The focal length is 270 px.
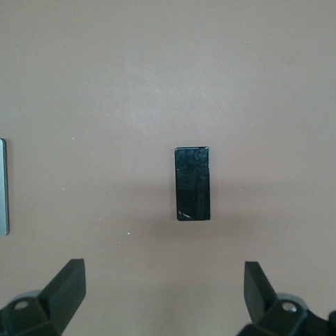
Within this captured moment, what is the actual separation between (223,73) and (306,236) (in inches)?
15.66

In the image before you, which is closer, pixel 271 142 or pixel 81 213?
pixel 271 142

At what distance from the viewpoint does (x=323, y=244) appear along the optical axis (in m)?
0.577

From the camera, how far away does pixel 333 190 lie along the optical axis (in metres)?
0.561

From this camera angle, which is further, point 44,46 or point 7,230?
point 7,230

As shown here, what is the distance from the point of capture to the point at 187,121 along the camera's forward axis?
0.561 meters

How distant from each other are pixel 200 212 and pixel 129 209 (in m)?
0.154

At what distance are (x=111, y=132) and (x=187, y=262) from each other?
0.327m

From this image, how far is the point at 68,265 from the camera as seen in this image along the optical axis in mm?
143

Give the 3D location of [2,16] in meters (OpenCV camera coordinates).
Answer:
(-0.328, -0.301, 0.556)

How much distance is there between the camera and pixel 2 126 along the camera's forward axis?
0.584 meters

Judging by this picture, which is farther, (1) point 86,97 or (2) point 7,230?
(2) point 7,230

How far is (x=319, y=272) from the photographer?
585mm

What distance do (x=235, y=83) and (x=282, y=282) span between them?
0.453 meters

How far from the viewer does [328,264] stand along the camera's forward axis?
22.91 inches

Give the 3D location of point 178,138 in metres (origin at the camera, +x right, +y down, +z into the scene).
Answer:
(0.023, -0.062, 0.567)

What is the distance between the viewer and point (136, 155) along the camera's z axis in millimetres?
576
